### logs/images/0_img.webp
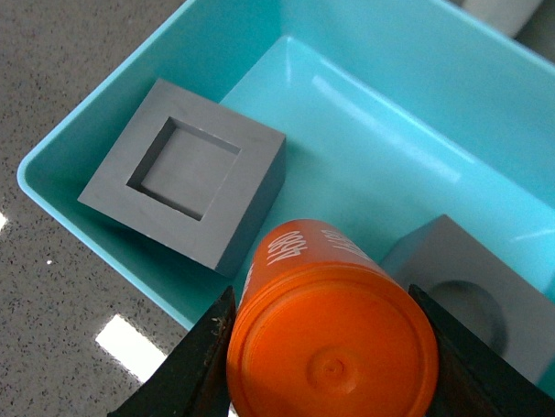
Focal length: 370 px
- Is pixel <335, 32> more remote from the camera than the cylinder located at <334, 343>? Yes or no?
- yes
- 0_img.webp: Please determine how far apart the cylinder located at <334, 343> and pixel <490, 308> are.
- 16.1 centimeters
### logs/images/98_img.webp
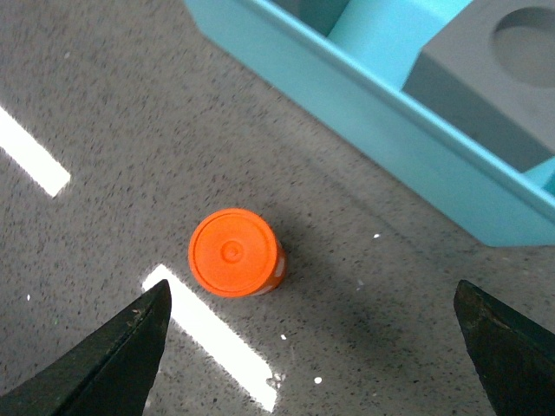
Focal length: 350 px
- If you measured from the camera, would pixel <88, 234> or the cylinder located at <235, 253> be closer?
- the cylinder located at <235, 253>
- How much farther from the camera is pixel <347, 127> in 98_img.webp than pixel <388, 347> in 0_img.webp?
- 16.2 centimeters
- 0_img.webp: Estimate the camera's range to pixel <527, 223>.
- 28.2 centimeters
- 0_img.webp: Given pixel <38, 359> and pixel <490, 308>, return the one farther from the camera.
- pixel <38, 359>
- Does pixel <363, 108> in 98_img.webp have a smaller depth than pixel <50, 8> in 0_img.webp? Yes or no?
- yes
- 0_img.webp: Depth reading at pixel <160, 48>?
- 21.9 centimeters
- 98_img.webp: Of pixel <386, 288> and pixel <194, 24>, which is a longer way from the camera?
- pixel <194, 24>
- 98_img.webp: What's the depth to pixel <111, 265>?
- 25.9 centimeters
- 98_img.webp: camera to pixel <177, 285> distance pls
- 25.2 centimeters
